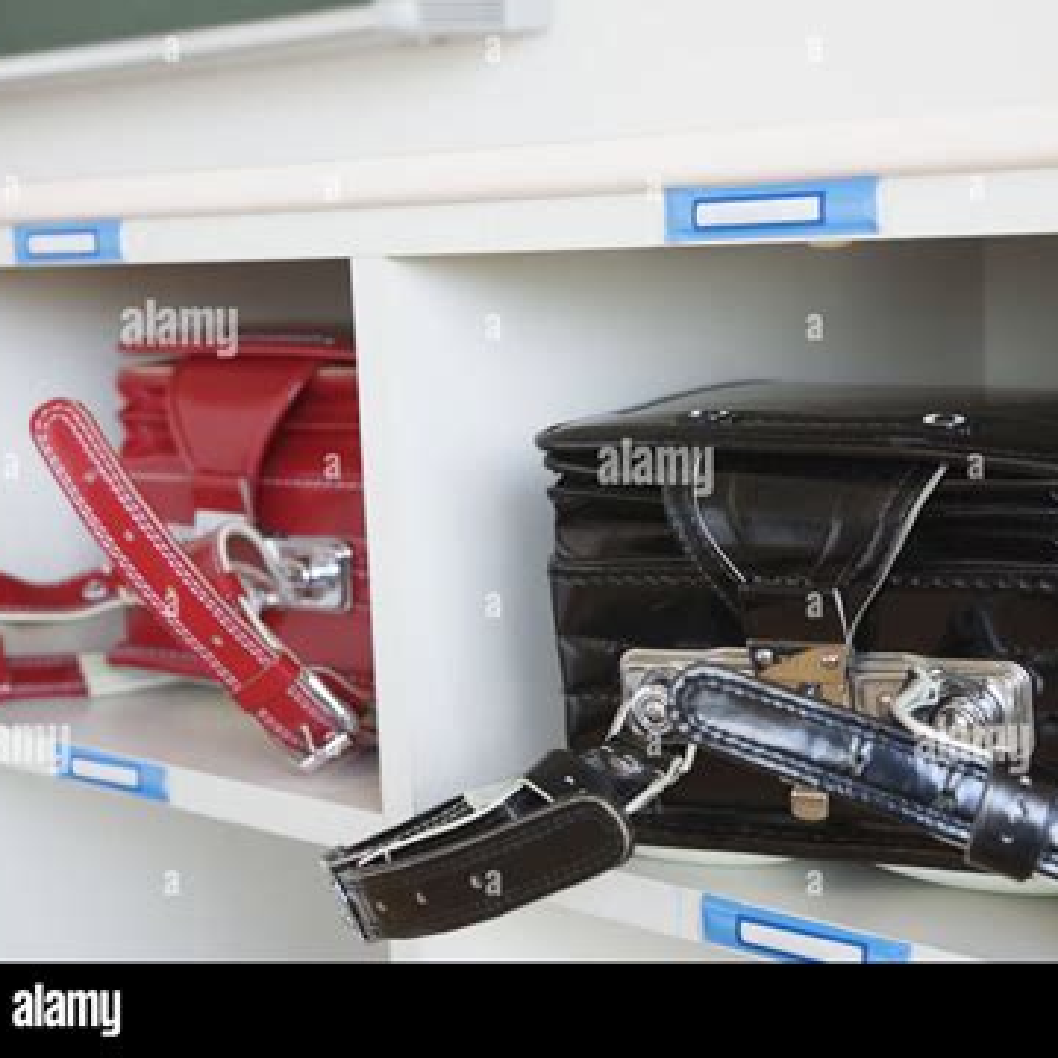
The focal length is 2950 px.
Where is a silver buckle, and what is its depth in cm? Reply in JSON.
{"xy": [886, 695], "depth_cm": 115.0}
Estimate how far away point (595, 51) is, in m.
1.19
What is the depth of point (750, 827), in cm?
119.7
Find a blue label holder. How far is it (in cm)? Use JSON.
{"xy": [792, 936], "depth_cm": 117.1}
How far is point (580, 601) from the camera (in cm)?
122.2
